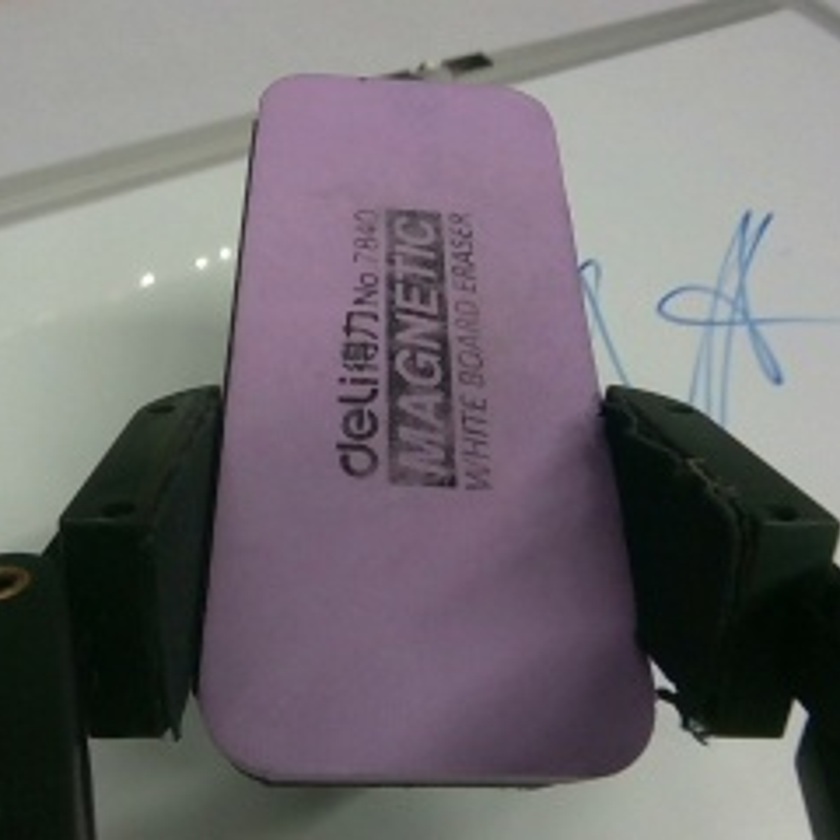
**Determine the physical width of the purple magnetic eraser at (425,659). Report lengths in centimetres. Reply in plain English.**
Measured across, the purple magnetic eraser at (425,659) comes to 4.7cm.

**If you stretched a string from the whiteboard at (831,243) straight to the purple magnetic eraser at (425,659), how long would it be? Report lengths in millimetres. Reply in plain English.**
In the real scene, the whiteboard at (831,243) and the purple magnetic eraser at (425,659) are separated by 240mm, point to point.

